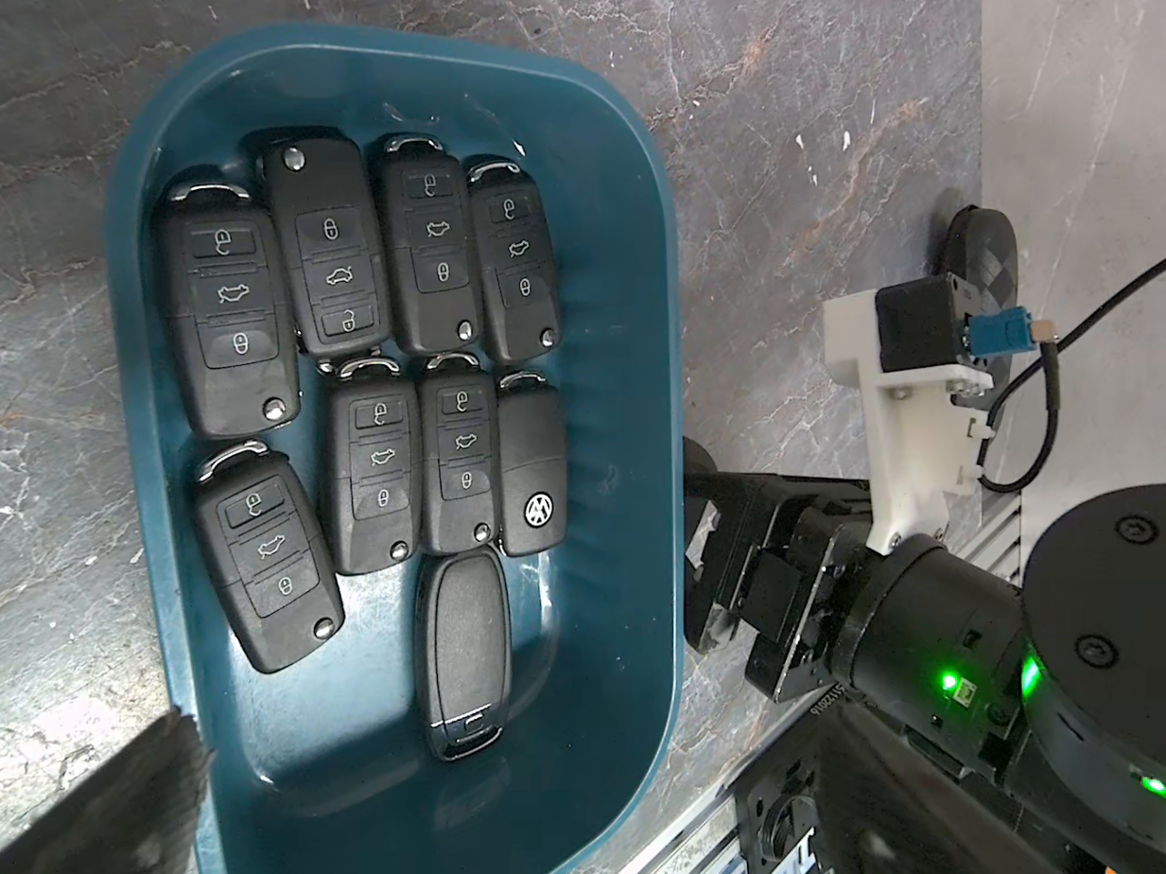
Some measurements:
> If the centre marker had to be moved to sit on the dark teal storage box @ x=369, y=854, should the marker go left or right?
left
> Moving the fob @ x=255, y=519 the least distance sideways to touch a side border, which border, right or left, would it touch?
left
